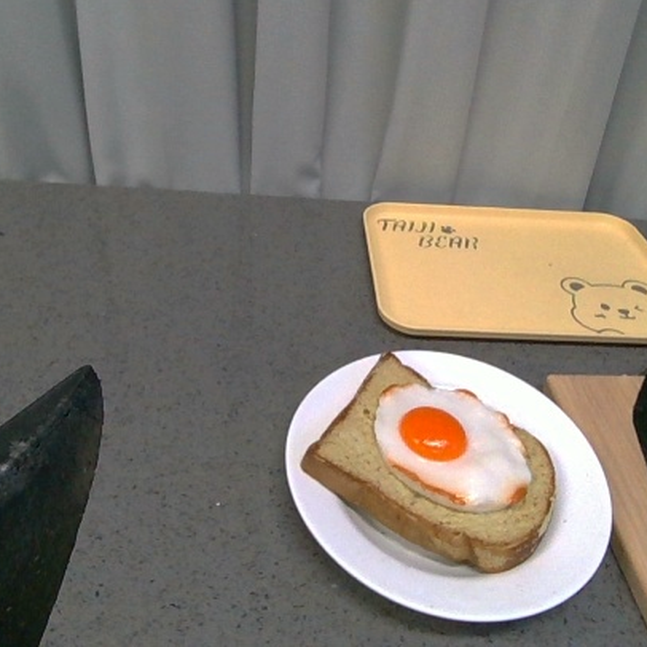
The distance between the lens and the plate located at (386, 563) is thirty-four centimetres.
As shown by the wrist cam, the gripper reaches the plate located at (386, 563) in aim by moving down.
